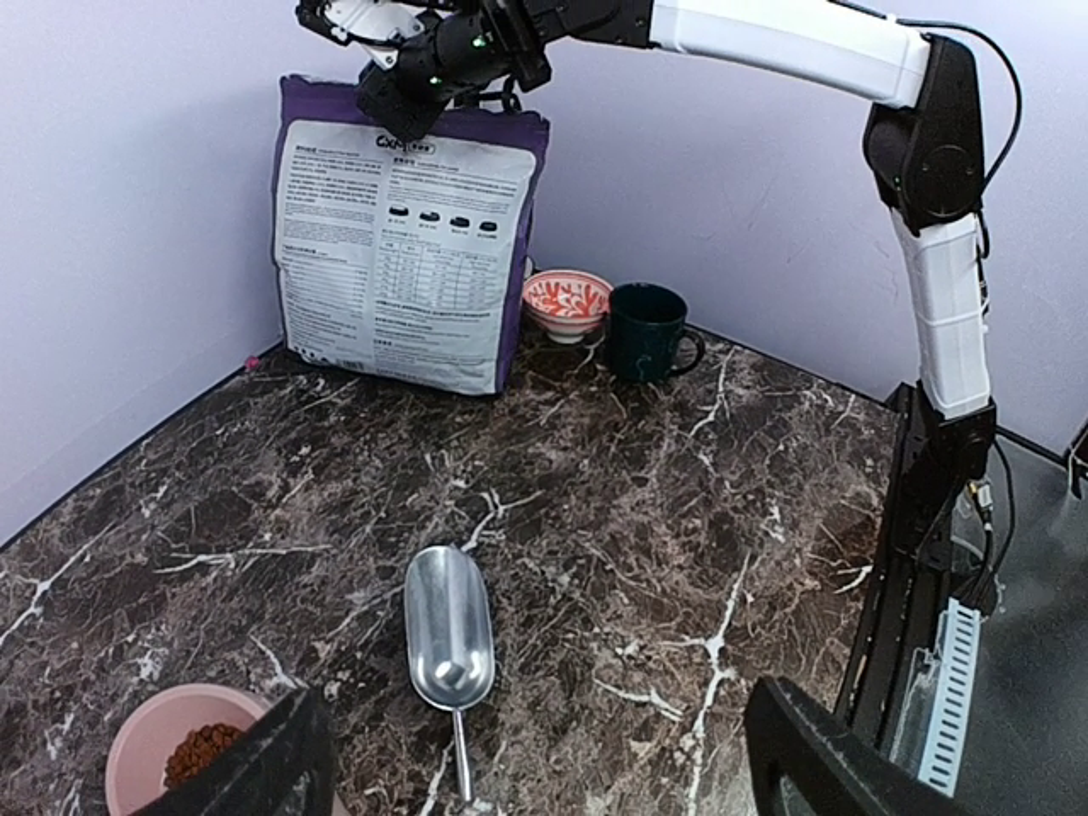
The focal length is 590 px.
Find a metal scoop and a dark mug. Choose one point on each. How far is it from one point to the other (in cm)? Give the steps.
Metal scoop: at (447, 619), depth ~ 37.0 cm
Dark mug: at (658, 327), depth ~ 59.9 cm
Gap across the image ~ 29.6 cm
Depth gap = 59.9 - 37.0 = 22.9 cm
Distance = sqrt(gap across the image**2 + depth gap**2) = sqrt(29.6**2 + 22.9**2) = 37.4 cm
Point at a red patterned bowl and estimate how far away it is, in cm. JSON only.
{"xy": [565, 301], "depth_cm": 73.8}
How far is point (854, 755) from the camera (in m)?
0.062
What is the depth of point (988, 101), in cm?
45.0
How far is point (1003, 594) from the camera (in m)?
0.428
